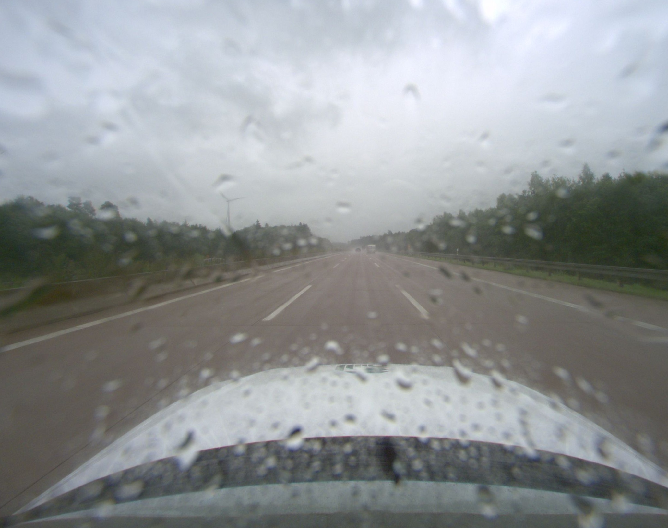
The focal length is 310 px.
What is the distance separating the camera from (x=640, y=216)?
96.4 feet

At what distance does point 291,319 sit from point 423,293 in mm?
4920

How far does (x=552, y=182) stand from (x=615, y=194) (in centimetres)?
880

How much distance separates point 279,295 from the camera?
33.6 feet

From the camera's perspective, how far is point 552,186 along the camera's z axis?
1499 inches

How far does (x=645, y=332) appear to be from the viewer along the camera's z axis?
16.9 ft

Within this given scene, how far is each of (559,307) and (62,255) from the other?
1208cm

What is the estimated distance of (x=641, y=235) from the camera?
28825mm

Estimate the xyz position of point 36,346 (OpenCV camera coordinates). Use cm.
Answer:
(-479, 130, 557)

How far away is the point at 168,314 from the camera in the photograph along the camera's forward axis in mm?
7955

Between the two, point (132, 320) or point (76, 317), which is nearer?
point (132, 320)

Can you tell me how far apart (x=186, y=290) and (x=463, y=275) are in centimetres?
1257

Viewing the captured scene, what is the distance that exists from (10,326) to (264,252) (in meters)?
17.6

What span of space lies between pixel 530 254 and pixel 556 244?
3604 millimetres

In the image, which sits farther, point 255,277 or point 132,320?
point 255,277

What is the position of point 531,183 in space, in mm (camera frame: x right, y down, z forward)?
(32091, -12973, 48135)

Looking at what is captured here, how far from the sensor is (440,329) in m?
5.66

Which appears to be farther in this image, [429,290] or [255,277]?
[255,277]

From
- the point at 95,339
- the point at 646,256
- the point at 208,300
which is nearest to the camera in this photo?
the point at 95,339

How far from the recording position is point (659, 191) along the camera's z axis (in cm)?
3231

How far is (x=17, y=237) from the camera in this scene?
183 feet

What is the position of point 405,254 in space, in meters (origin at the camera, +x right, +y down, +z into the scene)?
(13.83, -1.82, 59.11)

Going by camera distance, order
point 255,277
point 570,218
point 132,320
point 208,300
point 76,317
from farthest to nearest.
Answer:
1. point 570,218
2. point 255,277
3. point 208,300
4. point 76,317
5. point 132,320
